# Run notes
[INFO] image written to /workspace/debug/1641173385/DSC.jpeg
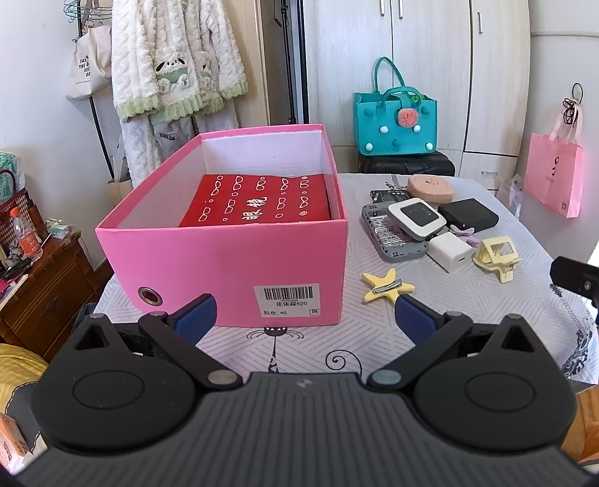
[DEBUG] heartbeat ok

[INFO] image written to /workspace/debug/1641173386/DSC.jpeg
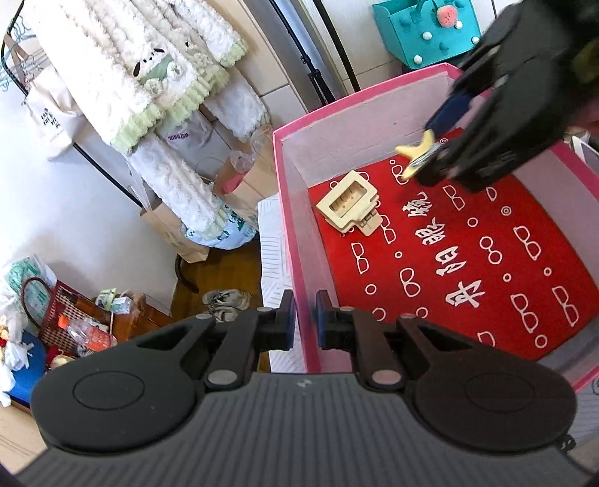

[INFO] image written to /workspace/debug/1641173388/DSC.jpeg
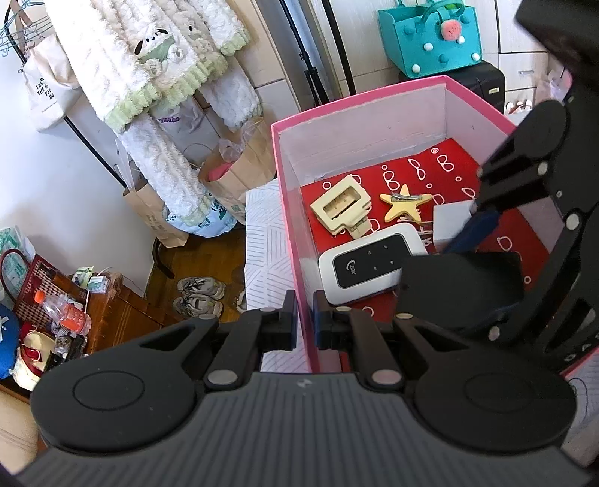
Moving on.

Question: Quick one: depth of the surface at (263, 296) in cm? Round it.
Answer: 27

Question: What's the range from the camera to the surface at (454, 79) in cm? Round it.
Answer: 67

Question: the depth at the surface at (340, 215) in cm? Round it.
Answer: 27

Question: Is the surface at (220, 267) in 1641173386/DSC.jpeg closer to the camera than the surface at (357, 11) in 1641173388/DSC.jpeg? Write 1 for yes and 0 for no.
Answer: 0

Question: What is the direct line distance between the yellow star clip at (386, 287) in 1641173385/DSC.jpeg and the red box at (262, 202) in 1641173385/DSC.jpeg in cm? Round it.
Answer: 22

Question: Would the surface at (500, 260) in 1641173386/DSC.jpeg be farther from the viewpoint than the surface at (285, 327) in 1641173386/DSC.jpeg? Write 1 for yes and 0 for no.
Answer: 1

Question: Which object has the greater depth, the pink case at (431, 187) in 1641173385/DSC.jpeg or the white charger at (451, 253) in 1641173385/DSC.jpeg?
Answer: pink case

